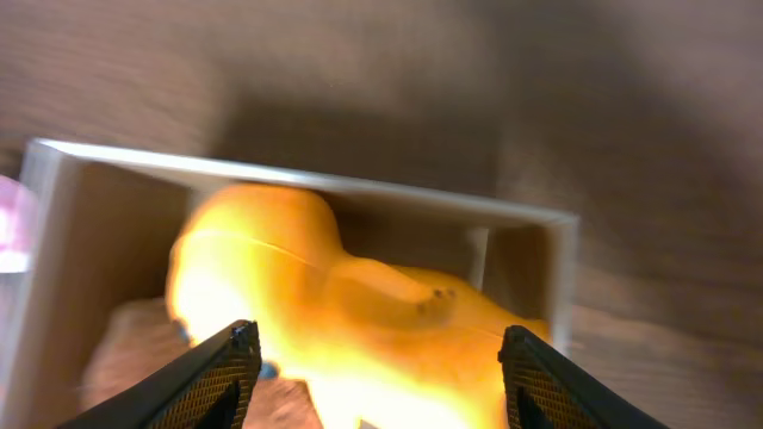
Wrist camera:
### Which way is the yellow-orange toy from the fingertips, left or right, and how far?
Right: 0.2 centimetres.

### Suppose you drive the end effector forward by 6 centimetres. Would you still come up short of the yellow-orange toy? (Y/N)
N.

